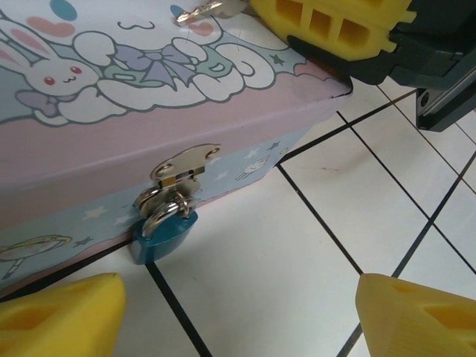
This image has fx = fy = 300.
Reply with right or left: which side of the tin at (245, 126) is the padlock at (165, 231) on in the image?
Left.
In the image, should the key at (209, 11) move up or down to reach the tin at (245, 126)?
Down.
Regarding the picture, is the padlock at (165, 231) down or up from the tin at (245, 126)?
Down.
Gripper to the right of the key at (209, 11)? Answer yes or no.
Yes.
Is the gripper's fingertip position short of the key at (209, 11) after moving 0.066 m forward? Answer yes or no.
No.
